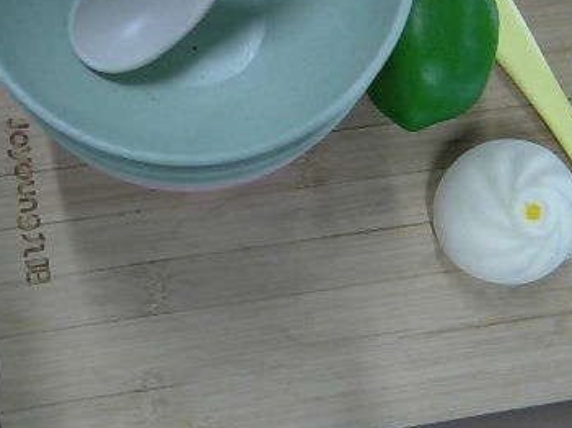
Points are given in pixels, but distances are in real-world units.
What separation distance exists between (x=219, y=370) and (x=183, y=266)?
4.7cm

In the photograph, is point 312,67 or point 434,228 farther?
point 434,228

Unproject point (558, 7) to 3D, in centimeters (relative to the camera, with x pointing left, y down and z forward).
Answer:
(-11.9, -9.1, 34.2)

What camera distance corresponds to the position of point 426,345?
331 millimetres

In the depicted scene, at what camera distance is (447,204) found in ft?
1.030

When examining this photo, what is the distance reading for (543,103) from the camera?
1.088 feet

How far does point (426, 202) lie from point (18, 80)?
187 millimetres

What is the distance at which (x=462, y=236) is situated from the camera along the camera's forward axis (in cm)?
30.9

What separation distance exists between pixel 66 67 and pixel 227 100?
5.5 cm

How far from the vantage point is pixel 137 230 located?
316 mm

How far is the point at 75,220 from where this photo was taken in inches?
12.30

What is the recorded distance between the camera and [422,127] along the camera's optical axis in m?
0.303

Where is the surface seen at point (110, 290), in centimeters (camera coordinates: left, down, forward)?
(7.4, 3.2, 31.4)

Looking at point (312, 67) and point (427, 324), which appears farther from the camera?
point (427, 324)

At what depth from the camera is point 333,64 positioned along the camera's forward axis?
24.2 centimetres

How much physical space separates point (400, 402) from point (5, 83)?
0.214 m

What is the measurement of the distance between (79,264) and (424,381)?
156 mm

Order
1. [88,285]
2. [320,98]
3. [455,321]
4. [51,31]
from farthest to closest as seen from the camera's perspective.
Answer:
[455,321]
[88,285]
[51,31]
[320,98]

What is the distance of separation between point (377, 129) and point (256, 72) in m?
0.084

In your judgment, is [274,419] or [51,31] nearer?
[51,31]

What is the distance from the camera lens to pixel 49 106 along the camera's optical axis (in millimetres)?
213

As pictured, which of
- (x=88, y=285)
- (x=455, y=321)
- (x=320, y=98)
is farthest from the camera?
(x=455, y=321)

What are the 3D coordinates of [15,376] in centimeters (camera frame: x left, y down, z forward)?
(11.3, 6.8, 30.8)
